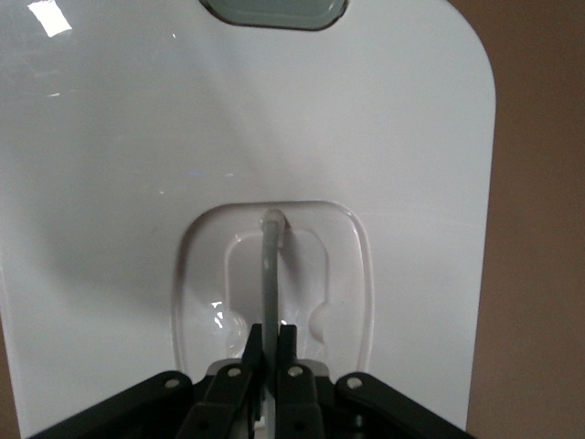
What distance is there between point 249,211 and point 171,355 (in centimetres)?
7.5

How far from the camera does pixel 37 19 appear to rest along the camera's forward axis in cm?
12.7

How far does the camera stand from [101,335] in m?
0.154

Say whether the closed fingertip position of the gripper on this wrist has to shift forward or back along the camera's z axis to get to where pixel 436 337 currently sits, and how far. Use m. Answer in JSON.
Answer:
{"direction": "forward", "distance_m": 0.025}

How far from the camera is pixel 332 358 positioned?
0.587ft

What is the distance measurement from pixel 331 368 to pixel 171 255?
9.7 cm

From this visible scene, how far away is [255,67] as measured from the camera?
5.80 inches

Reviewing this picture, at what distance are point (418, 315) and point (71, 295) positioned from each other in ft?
0.537

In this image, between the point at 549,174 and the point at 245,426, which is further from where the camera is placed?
the point at 549,174

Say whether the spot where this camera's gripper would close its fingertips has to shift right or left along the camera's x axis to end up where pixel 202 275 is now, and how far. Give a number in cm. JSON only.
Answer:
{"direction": "left", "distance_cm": 3.1}

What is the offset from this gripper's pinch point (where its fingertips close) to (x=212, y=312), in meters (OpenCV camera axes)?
(-0.028, -0.022, -0.002)

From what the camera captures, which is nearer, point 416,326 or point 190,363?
point 190,363

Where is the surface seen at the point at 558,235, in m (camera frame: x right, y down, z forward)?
(0.288, 0.013, 0.385)

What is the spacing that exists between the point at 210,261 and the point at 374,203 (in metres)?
0.081

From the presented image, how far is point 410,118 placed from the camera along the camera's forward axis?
16.6cm

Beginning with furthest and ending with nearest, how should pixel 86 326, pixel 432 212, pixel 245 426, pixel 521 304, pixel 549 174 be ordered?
pixel 521 304 → pixel 549 174 → pixel 432 212 → pixel 86 326 → pixel 245 426

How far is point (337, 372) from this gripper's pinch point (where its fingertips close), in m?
0.039

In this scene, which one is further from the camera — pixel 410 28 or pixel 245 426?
pixel 410 28

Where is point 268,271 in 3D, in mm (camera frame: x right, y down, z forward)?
(-11, 20, 151)

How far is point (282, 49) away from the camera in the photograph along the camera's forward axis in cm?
14.8

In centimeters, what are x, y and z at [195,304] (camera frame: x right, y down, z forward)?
(-4.6, 3.7, 16.1)

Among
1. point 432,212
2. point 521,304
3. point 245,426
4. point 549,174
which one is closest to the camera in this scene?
point 245,426

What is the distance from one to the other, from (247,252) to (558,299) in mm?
404

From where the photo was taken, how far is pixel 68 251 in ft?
0.475

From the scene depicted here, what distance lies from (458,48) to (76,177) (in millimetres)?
176

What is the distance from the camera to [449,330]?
19.1 centimetres

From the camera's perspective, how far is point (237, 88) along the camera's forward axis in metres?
0.147
